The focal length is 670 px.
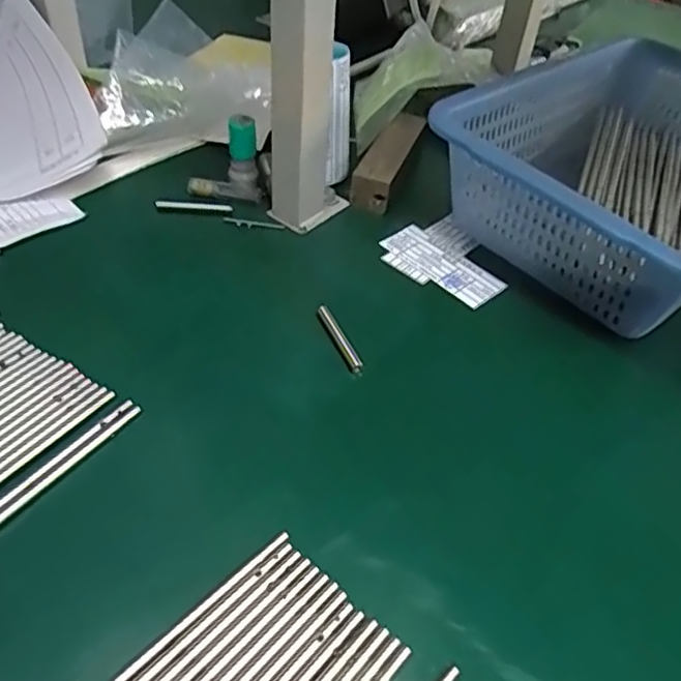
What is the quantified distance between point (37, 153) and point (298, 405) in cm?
31.8

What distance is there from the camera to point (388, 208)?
555 mm

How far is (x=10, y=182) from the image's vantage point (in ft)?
1.722

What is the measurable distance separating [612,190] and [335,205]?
8.54 inches

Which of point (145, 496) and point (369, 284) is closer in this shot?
point (145, 496)

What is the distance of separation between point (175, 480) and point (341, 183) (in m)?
0.303

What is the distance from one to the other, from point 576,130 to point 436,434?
0.354m

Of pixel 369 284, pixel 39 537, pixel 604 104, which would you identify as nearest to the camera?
pixel 39 537

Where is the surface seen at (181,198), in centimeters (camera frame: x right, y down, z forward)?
(-12.8, -11.5, 54.4)

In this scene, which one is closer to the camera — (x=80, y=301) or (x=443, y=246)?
(x=80, y=301)

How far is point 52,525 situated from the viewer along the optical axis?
1.128ft

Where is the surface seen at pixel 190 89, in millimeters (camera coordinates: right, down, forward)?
(-131, -220, 590)

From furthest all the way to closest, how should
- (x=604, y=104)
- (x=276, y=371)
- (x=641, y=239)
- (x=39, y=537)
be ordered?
(x=604, y=104) > (x=276, y=371) > (x=641, y=239) > (x=39, y=537)

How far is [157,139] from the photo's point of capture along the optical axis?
1.915ft

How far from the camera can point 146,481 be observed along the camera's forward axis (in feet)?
1.201

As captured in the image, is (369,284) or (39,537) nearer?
(39,537)

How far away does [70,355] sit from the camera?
0.405m

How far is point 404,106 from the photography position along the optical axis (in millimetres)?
595

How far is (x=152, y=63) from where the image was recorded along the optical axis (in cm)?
58.1

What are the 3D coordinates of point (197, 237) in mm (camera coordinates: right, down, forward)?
(-109, -79, 514)

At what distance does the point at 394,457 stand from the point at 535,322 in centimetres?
15.1

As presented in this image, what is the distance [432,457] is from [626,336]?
0.168m

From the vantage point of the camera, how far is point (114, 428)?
14.83 inches
